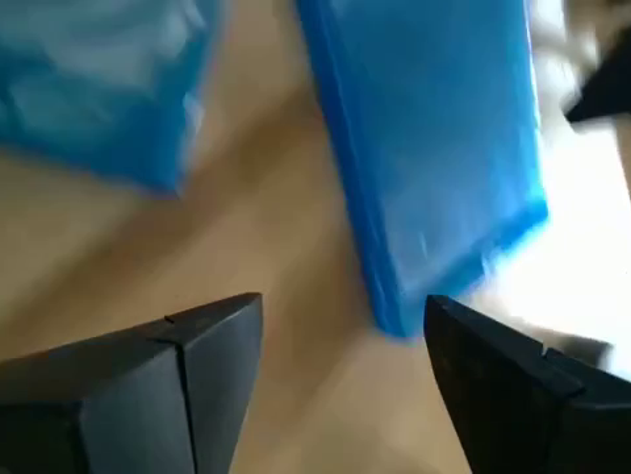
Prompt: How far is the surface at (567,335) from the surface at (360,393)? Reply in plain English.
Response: ~20 cm

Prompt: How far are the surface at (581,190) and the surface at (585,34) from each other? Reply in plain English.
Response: I'd say 11 cm.

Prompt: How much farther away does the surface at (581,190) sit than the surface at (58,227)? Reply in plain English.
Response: That's about 20 cm.

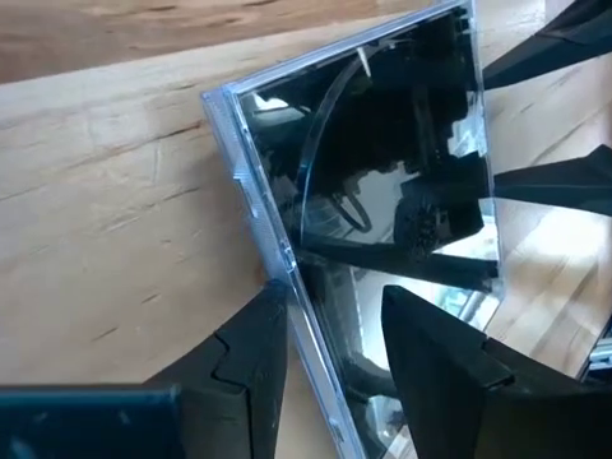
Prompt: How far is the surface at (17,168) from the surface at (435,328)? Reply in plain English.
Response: ~9 cm

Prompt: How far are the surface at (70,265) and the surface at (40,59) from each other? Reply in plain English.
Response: I'd say 5 cm.

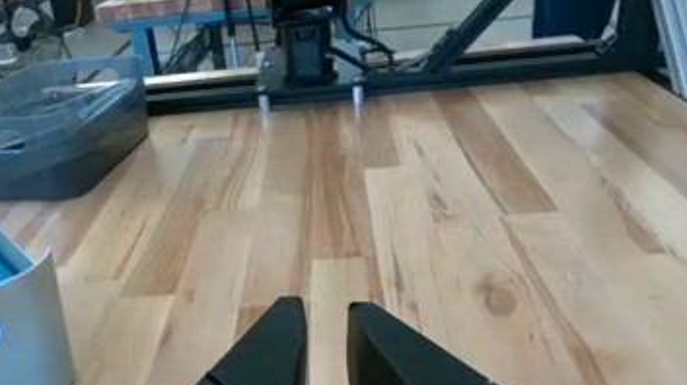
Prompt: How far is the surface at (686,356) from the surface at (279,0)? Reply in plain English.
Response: ~52 cm

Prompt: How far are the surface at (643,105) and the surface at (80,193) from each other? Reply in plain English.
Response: I'd say 56 cm.

